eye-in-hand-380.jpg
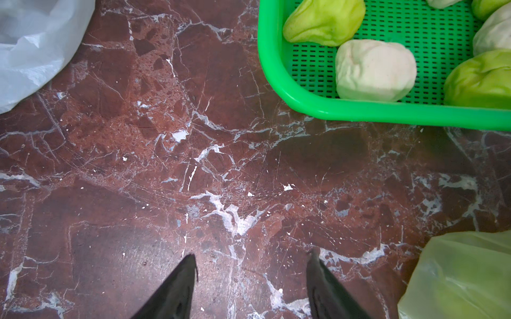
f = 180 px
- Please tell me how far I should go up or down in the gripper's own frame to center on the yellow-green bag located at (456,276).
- down 9.5cm
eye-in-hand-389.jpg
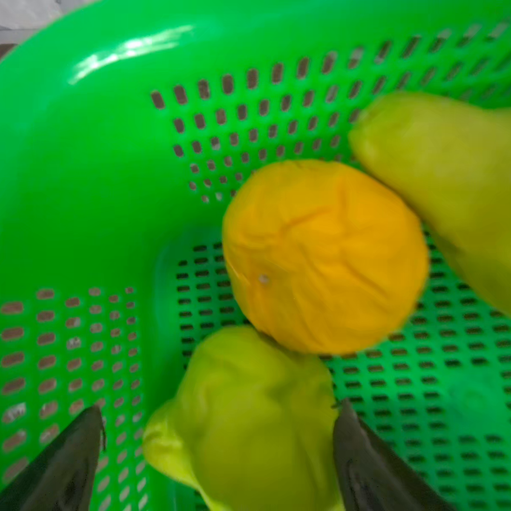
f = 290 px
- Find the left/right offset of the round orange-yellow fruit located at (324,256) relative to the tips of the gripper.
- right 3.2cm
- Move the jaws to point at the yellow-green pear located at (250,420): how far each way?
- right 1.0cm / up 0.9cm
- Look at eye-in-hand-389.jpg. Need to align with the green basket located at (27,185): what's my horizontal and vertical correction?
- left 5.8cm / up 6.7cm
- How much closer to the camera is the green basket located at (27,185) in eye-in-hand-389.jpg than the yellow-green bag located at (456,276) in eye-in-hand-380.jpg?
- 9.7cm
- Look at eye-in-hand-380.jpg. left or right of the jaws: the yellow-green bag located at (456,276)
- right
